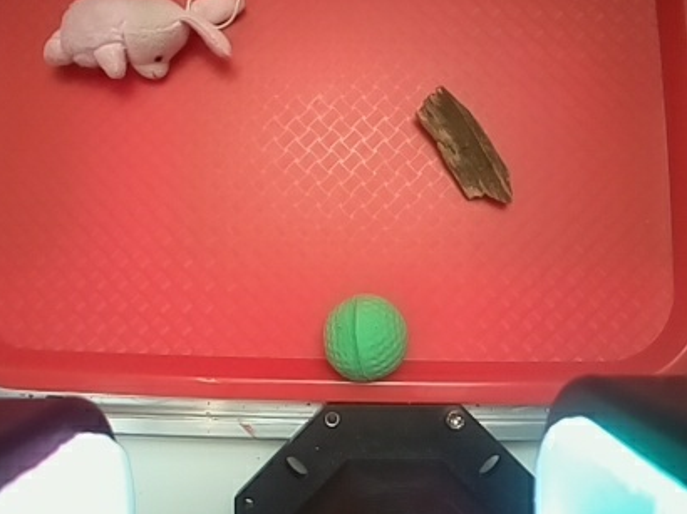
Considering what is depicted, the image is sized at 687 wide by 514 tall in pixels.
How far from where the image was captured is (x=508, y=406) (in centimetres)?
28.2

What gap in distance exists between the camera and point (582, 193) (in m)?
0.30

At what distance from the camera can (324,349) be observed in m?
0.29

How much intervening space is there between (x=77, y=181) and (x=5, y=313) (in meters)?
0.08

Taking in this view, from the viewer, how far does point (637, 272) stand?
0.966ft

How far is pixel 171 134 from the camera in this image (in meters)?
0.30

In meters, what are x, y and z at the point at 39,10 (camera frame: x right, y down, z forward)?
(-0.178, -0.144, 0.301)

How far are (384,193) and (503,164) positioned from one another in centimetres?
6.4

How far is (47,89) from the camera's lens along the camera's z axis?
299mm

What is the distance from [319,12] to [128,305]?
0.19 m

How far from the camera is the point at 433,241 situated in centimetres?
29.3

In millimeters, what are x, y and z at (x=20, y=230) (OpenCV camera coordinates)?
(-181, -14, 296)

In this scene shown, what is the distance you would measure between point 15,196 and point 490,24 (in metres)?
0.28

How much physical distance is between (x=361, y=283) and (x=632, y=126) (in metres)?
0.17

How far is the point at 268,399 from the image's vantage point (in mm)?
291

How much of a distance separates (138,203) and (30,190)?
0.211 ft

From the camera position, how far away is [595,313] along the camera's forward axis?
0.29 m

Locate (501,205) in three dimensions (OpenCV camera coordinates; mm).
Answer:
(84, -27, 294)
